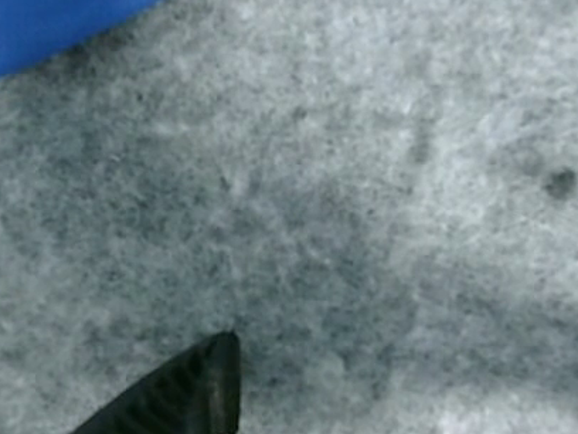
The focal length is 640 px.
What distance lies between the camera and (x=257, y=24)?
11.7cm

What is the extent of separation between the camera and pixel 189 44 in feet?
0.391

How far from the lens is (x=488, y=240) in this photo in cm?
11.5

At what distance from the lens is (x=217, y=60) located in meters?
0.119

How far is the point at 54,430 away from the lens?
4.95 inches

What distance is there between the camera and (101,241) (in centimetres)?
12.3

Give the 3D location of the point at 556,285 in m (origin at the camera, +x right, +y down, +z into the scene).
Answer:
(0.048, 0.012, 0.115)

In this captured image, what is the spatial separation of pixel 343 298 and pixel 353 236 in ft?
0.038

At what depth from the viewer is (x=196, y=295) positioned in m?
0.121

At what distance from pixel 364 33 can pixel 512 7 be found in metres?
0.026

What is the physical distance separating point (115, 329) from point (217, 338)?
2.1cm

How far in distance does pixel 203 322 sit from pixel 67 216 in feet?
0.108

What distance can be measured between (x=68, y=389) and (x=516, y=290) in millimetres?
86

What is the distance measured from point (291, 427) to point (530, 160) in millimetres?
66

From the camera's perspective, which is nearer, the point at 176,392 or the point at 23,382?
the point at 176,392

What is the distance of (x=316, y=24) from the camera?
0.381 feet

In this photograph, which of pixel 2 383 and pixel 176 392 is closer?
pixel 176 392

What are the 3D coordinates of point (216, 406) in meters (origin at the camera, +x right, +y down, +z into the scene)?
(-0.012, 0.031, 0.106)

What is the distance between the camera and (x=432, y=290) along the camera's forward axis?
117mm

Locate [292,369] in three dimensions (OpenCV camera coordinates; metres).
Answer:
(0.001, 0.029, 0.120)
